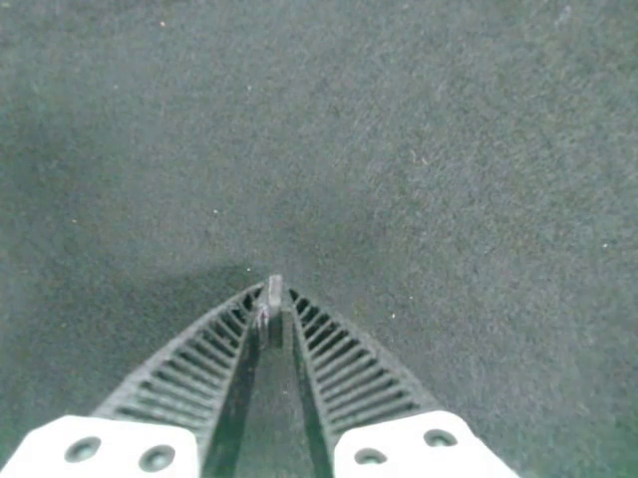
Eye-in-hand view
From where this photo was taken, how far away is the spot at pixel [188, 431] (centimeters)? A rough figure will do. Close to 7 cm.
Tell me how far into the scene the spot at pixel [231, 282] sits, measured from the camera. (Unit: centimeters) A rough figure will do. It's 14 cm away.
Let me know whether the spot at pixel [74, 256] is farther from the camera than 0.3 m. no
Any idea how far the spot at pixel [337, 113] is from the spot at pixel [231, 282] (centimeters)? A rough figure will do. Approximately 6 cm.
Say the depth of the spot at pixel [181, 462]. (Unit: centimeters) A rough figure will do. Around 7 cm.
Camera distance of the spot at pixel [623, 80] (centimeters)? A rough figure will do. Its depth is about 13 cm.
